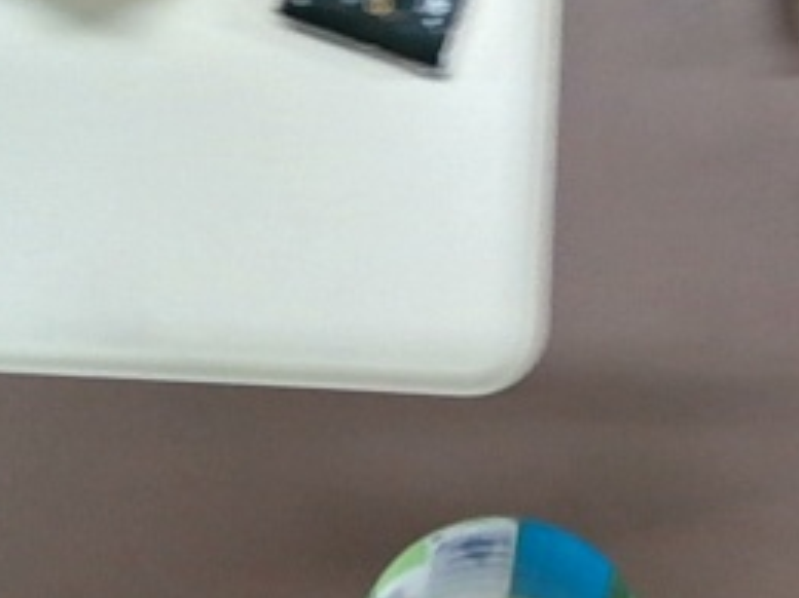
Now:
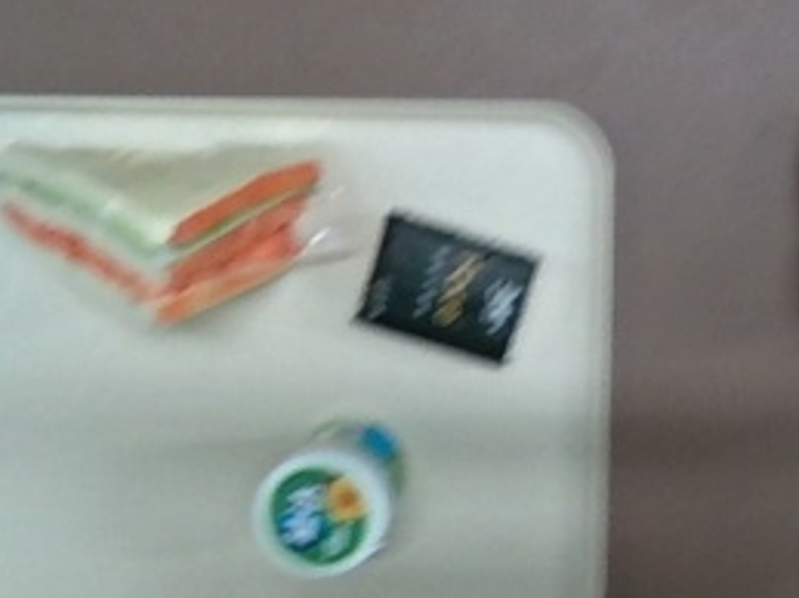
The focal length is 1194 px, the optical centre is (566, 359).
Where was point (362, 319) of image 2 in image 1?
[286, 12]
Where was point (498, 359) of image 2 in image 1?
[433, 61]
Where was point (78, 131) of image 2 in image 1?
out of view
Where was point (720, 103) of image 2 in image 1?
out of view
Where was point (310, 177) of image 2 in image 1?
out of view
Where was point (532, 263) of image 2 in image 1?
out of view
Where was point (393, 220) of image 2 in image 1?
out of view
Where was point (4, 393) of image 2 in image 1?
out of view
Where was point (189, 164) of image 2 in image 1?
out of view
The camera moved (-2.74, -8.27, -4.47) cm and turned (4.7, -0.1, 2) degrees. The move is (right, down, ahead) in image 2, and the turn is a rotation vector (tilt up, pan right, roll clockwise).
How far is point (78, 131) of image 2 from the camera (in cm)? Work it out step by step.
In image 1: out of view, so can't triangulate
Depth by eye ≈ 55.6 cm
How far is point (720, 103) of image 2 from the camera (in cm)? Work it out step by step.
In image 1: out of view, so can't triangulate
Depth by eye ≈ 55.6 cm
